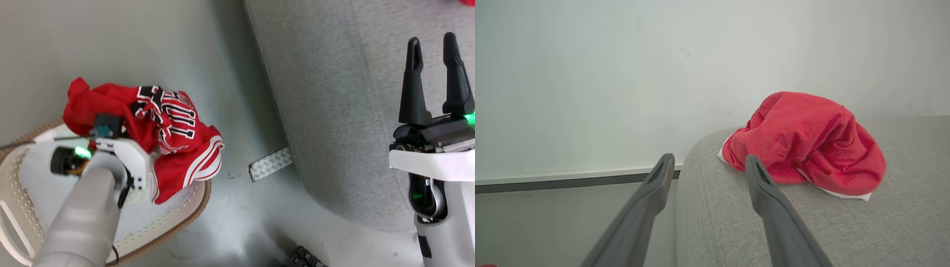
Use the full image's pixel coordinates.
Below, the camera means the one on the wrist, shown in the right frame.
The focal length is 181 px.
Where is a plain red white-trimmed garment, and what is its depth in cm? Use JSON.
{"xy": [805, 141], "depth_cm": 14.7}
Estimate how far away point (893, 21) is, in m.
0.47
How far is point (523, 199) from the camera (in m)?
0.56
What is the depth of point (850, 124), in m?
0.15
